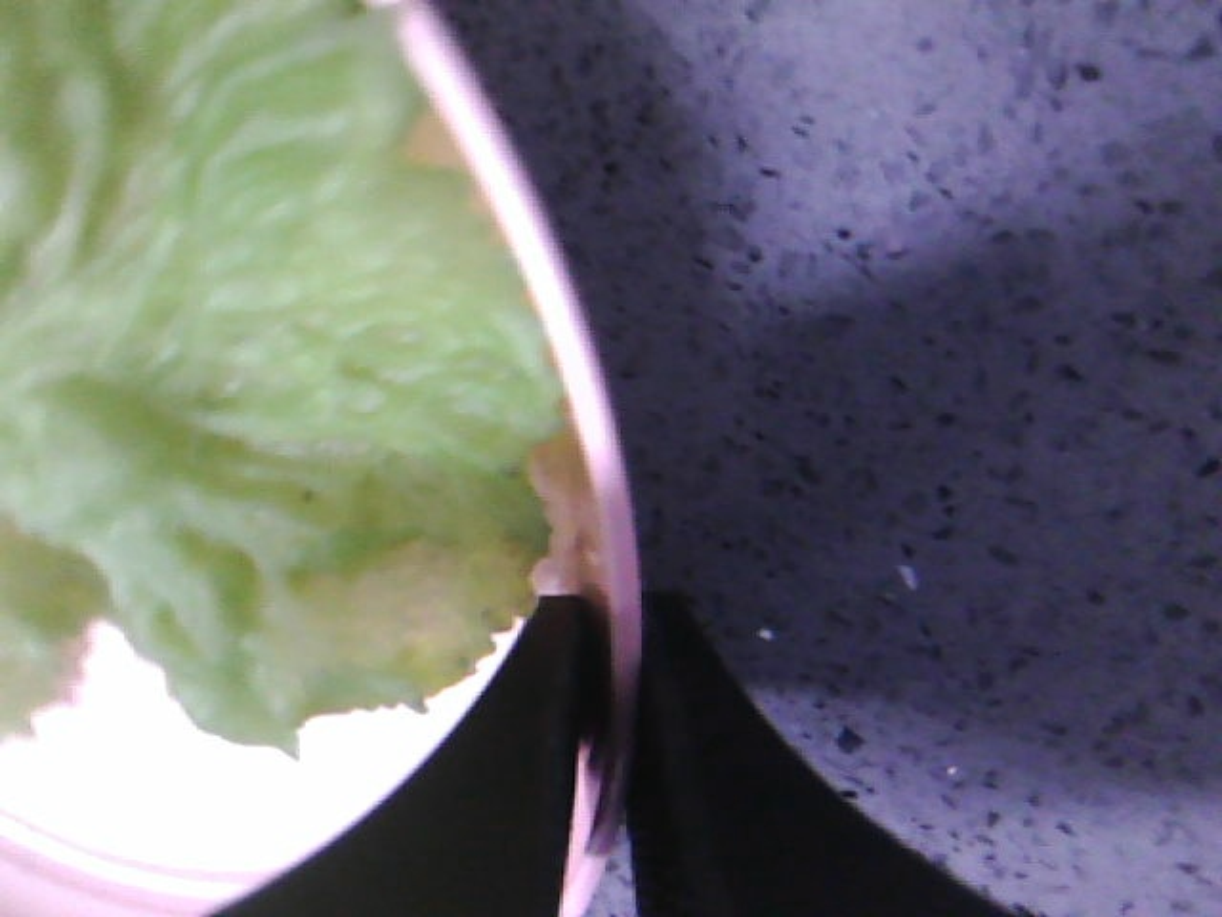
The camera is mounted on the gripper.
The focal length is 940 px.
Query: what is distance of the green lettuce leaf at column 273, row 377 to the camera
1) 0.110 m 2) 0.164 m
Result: 1
